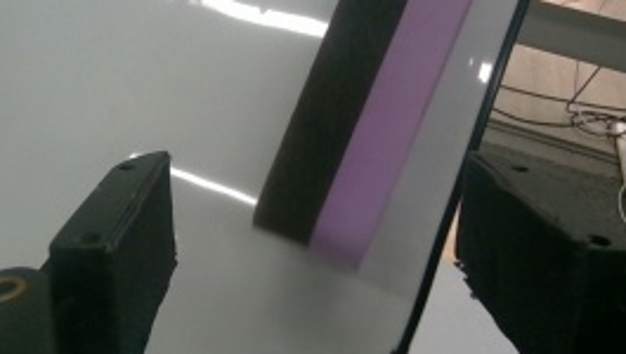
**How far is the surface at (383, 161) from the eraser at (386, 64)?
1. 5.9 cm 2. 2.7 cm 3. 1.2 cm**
2.

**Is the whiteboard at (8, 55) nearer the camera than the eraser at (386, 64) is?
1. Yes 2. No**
2.

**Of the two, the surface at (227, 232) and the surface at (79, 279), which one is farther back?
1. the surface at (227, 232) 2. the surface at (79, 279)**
1.

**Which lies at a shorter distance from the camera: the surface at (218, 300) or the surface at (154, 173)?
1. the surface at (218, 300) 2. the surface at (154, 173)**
2.

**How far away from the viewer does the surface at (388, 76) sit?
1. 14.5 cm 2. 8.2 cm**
1.

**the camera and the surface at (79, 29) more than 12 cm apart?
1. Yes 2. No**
1.

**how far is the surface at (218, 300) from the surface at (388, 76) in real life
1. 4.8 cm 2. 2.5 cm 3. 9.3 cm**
3.

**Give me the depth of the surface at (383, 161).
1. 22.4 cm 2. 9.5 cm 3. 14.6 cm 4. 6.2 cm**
3.

